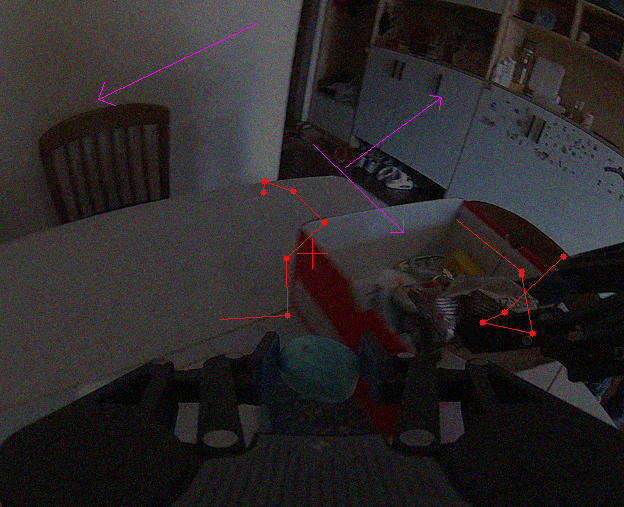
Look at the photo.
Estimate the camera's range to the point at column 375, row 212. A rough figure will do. 38 cm.
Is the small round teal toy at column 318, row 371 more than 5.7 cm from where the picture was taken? Yes.
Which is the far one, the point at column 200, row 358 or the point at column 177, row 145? The point at column 177, row 145.
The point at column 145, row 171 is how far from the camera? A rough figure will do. 104 cm.
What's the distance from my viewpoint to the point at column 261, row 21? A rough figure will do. 100 cm.
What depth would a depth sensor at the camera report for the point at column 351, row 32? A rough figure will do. 260 cm.
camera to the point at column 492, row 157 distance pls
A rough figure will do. 173 cm.
